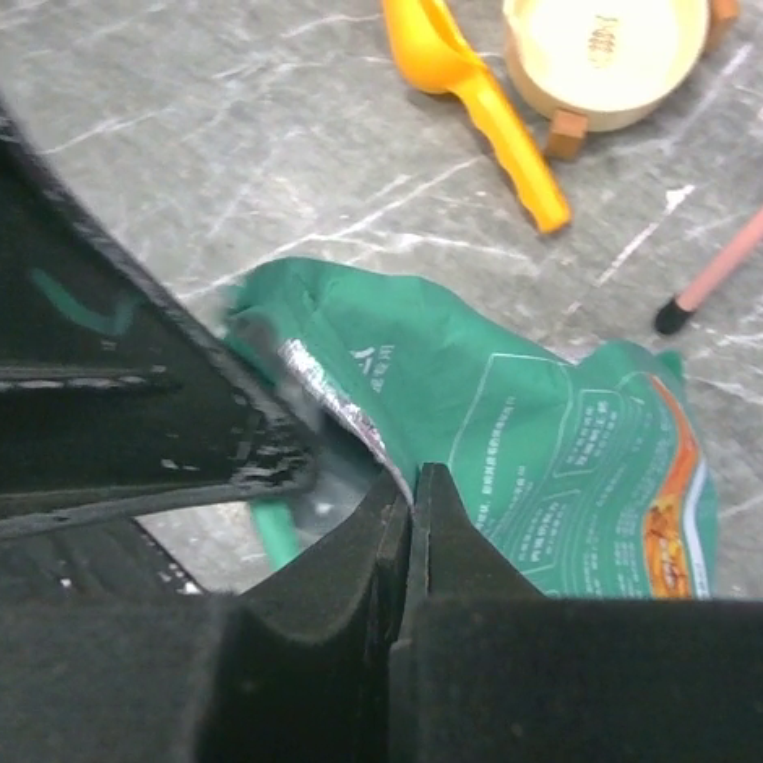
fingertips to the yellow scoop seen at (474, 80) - 374 mm
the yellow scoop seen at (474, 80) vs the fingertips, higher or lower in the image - higher
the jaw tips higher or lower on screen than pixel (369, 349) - lower
